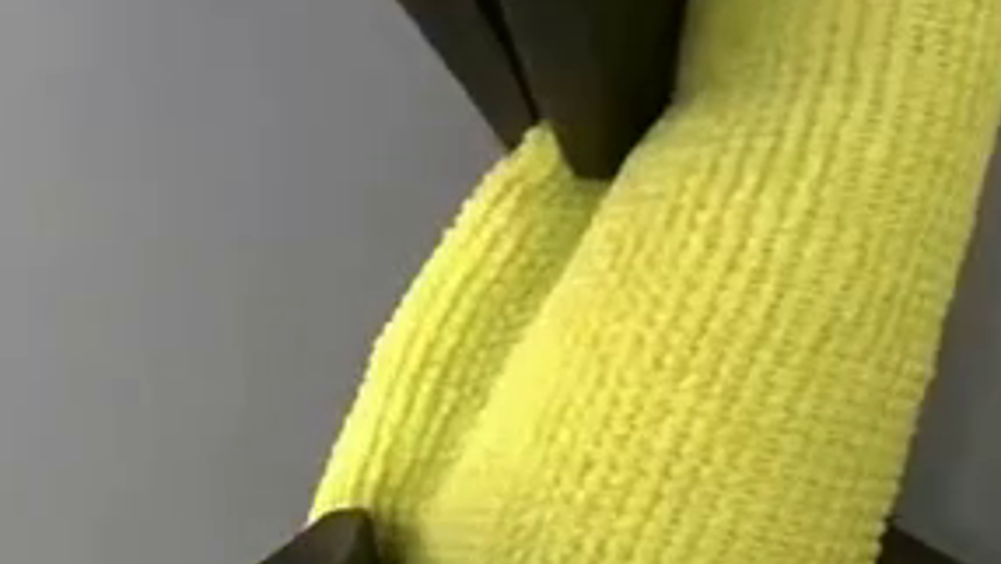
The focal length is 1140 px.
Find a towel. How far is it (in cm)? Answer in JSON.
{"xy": [705, 401], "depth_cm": 8.8}
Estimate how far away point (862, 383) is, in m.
0.089
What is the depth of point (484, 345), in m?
0.102
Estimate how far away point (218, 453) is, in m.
0.116
